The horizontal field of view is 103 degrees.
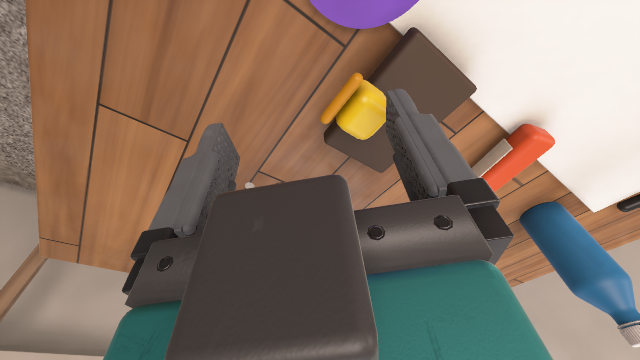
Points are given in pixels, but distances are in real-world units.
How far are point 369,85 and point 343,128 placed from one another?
1.33 inches

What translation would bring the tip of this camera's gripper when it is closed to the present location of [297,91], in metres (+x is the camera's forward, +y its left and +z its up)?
(0.085, 0.013, 0.051)

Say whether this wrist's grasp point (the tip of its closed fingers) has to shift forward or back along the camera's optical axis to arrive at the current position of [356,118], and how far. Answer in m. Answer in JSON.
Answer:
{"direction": "forward", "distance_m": 0.020}

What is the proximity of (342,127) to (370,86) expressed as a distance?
0.109 ft

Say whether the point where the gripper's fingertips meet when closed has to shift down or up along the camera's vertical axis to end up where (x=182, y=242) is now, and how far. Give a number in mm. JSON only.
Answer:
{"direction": "down", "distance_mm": 51}

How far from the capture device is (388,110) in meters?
0.143

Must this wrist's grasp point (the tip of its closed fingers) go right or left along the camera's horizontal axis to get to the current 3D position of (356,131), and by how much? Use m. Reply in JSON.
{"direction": "right", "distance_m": 0.034}

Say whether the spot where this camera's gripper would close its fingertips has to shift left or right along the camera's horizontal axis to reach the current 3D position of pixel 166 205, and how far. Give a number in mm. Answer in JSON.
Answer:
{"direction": "left", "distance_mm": 55}

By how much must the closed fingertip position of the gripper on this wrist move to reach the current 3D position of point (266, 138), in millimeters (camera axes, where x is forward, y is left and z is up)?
(120, 50, 13)

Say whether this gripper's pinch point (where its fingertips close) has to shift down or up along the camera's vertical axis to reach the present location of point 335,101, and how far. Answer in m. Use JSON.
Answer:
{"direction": "up", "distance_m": 0.021}

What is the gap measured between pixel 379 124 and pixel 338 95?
36 mm

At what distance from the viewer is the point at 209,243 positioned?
0.049 meters

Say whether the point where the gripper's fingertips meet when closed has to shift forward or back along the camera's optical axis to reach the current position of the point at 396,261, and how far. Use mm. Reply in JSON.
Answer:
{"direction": "back", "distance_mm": 92}

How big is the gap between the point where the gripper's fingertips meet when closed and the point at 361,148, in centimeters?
11.4

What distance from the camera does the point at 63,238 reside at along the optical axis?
1.232 ft

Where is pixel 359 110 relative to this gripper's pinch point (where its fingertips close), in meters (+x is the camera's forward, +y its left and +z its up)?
(0.016, -0.034, 0.014)

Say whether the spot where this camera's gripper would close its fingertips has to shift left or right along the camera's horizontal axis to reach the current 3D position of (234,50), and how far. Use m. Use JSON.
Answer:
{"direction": "left", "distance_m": 0.063}

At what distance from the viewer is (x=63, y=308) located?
44.16 inches

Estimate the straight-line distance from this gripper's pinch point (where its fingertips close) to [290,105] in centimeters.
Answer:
10.5

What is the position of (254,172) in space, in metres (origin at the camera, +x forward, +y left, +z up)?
(0.308, 0.079, 0.009)
